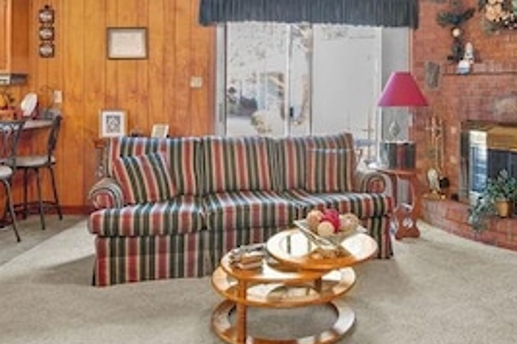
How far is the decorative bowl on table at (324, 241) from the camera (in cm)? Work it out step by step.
Edge pixels: (294, 224), (365, 233)
True size ≈ 37.1 cm
Size in pixels = √((365 − 294)² + (233 − 224)²) = 72 px
Focal length ≈ 530 px
Distance from the camera = focal length × true size ÷ size in pixels = 530 × 37.1 ÷ 72 = 273.1 cm
